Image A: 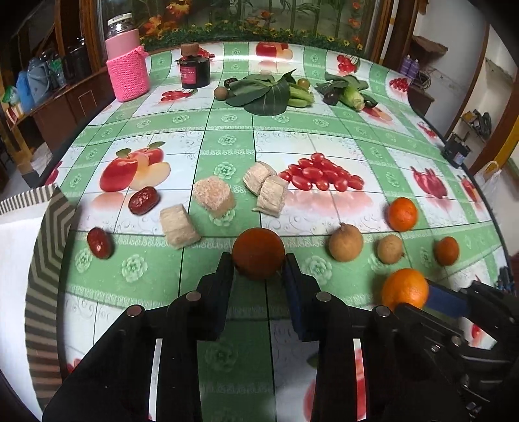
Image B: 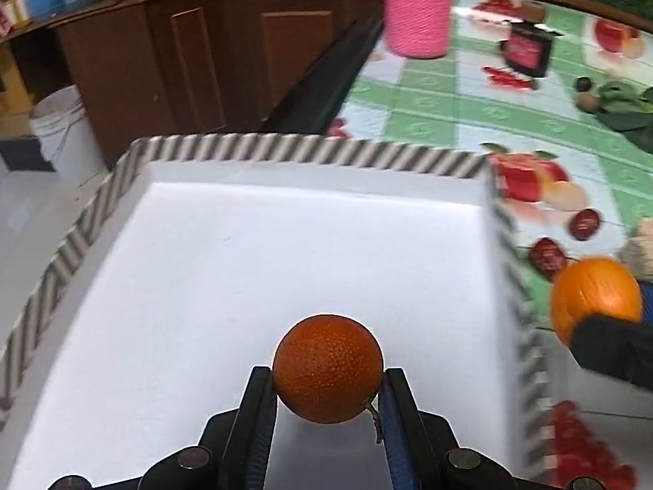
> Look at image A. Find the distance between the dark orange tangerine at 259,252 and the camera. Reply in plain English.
The dark orange tangerine at 259,252 has a depth from the camera of 10.6 cm.
